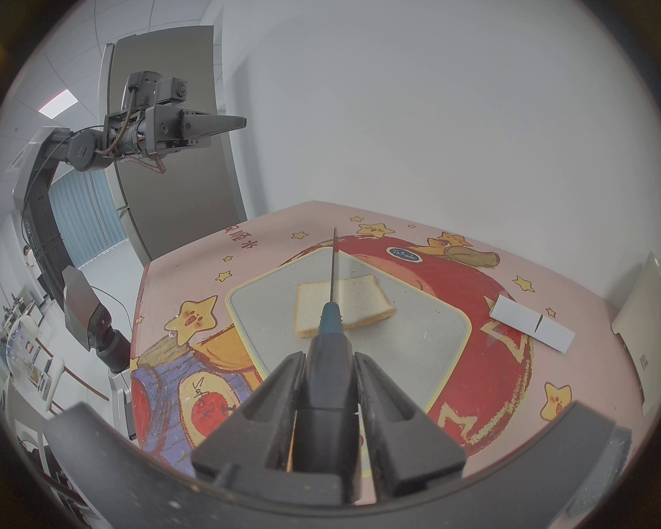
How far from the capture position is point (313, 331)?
162mm

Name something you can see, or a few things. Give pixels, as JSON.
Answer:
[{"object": "white folded card", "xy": [532, 322]}, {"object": "dark knife", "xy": [333, 276]}, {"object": "grey cutting board", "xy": [420, 341]}]
